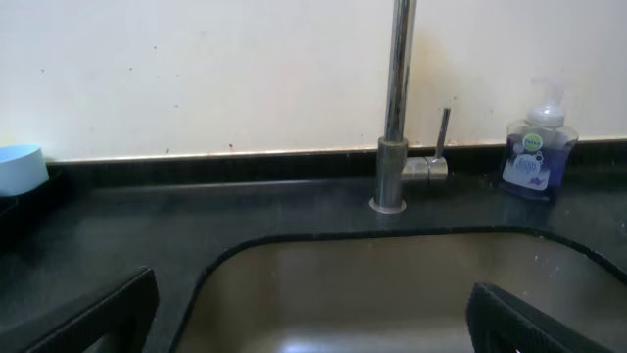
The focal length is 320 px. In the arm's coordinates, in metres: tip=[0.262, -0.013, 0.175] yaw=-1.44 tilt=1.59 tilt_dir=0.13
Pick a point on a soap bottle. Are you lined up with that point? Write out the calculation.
Soap bottle: at (536, 156)
Where the gripper would land if lowered vertically: below the image
Error right in the image ≈ 0.269 m
Error up in the image ≈ 0.300 m
Image right, in the arm's axes = (cos(yaw), sin(yaw)) = (cos(-1.44), sin(-1.44)) = (0.130, -0.991)
Image up, in the arm's axes = (-sin(yaw), cos(yaw)) = (0.991, 0.130)
Move = error right × image right + error up × image up = 0.269 × (0.130, -0.991) + 0.300 × (0.991, 0.130) = (0.332, -0.228) m
New position = tip + move = (0.262, -0.013) + (0.332, -0.228) = (0.594, -0.241) m
Distance to move = √(0.332² + (-0.228)²) = 0.403 m
Lined up (within 0.02 m)? 0.403 ≥ 0.02, so no
